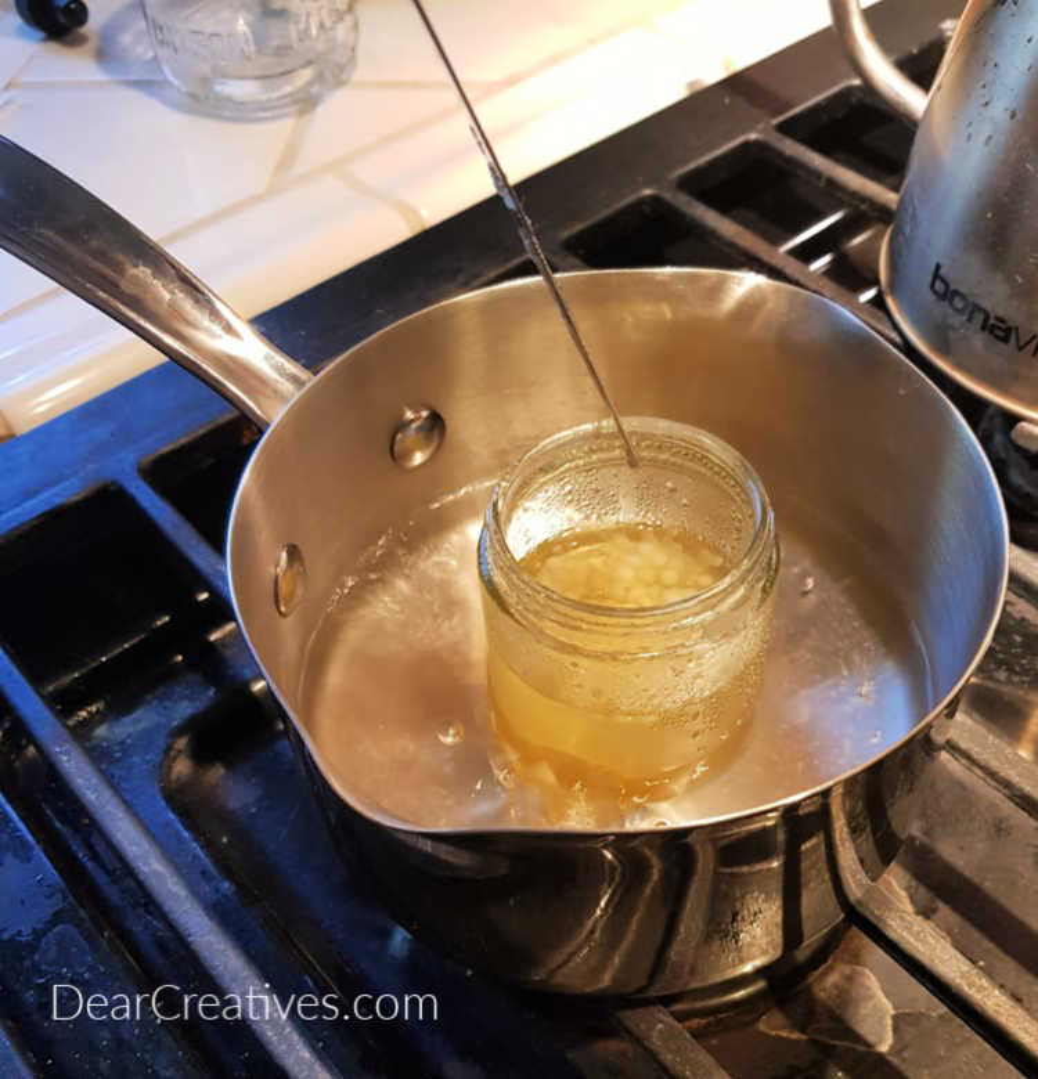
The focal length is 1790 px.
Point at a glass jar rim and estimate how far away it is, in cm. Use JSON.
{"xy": [662, 610], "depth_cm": 35.8}
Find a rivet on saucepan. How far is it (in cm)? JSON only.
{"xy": [289, 580], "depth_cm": 39.7}
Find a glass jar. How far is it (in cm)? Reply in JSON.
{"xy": [626, 656], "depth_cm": 36.5}
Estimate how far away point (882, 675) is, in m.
0.40
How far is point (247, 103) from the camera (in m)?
0.57
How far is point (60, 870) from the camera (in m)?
0.36
